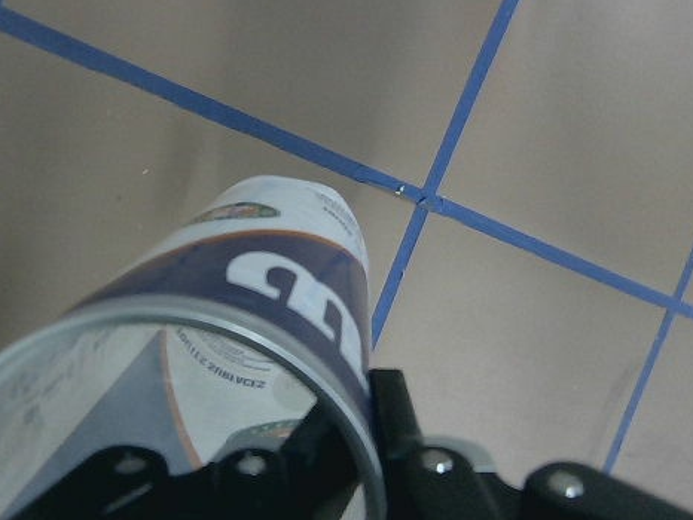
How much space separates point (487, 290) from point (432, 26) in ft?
0.54

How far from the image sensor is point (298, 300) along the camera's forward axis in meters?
0.13

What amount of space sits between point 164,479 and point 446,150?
0.32 meters

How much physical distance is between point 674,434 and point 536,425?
0.490 feet

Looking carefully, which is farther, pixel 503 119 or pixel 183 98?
pixel 503 119

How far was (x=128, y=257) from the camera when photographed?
332 millimetres

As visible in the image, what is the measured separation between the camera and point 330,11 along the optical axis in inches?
13.81

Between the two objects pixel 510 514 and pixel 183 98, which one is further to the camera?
pixel 183 98

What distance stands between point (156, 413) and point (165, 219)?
162 mm

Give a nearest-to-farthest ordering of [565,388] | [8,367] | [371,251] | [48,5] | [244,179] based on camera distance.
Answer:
1. [8,367]
2. [48,5]
3. [244,179]
4. [371,251]
5. [565,388]

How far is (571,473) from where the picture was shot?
0.11 meters

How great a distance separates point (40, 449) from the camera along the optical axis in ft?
0.53

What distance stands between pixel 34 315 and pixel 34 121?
9.0 centimetres

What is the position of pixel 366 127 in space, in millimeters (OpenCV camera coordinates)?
(11, -72, 375)

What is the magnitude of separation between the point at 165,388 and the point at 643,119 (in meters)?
0.39

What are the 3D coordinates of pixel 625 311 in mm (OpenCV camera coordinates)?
(197, 36, 504)

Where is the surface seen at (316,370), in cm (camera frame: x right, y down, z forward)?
(-0.5, 1.9, 12.0)

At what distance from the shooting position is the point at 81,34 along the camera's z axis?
299mm

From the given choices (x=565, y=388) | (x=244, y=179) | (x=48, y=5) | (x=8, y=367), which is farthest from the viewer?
(x=565, y=388)

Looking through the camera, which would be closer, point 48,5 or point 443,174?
point 48,5

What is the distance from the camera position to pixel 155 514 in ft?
0.33

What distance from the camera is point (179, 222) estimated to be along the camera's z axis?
1.114 ft

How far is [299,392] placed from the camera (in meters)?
0.23
